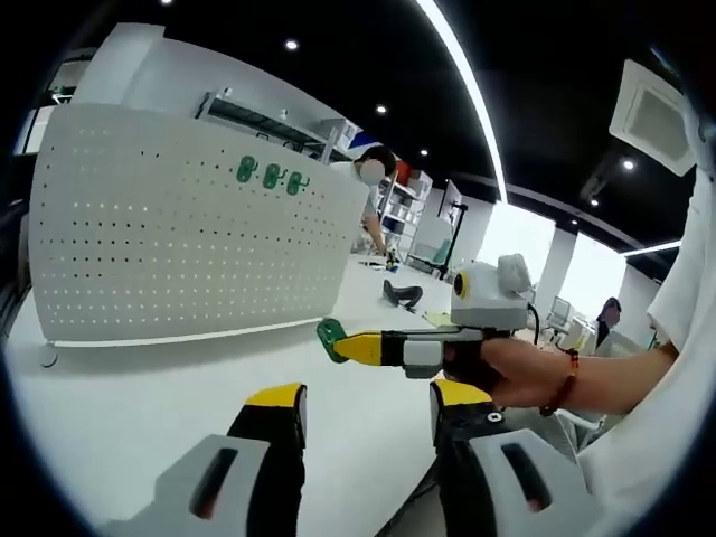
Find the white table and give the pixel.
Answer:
(123, 414)

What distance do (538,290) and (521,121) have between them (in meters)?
3.792

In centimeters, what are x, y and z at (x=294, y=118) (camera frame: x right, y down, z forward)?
(-91.1, -205.7, 254.1)

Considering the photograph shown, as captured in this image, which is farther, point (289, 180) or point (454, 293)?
point (289, 180)

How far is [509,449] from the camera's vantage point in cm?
4.6

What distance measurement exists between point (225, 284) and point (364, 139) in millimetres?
3665

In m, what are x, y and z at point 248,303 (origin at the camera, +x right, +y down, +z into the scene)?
(-0.228, 0.059, 0.429)

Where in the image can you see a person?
(371, 207)

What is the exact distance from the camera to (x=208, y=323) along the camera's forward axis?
36.7cm

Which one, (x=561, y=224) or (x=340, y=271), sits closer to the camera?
(x=340, y=271)

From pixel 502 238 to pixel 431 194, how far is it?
199.5cm

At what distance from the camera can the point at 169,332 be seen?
304mm

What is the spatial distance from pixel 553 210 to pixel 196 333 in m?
6.091

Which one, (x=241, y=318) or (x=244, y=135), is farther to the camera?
(x=241, y=318)

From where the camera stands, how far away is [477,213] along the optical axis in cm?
499.4

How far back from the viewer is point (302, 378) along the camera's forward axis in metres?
0.377

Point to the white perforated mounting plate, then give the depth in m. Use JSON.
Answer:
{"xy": [190, 224], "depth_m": 0.287}

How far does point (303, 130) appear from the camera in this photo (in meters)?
2.210

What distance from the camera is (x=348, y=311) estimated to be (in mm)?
741

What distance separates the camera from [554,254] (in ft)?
13.603
